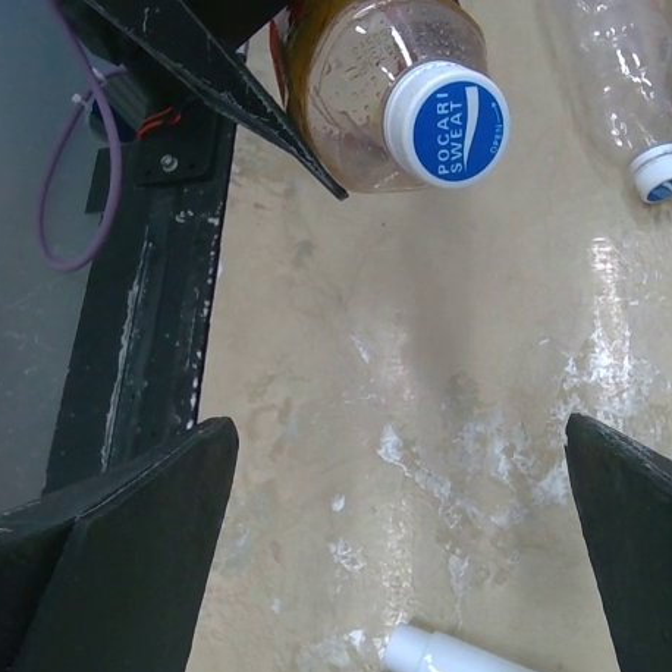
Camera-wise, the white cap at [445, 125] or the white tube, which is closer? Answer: white cap
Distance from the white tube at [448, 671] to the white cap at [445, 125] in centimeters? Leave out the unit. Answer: 25.8
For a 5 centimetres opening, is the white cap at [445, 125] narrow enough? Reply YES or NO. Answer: YES
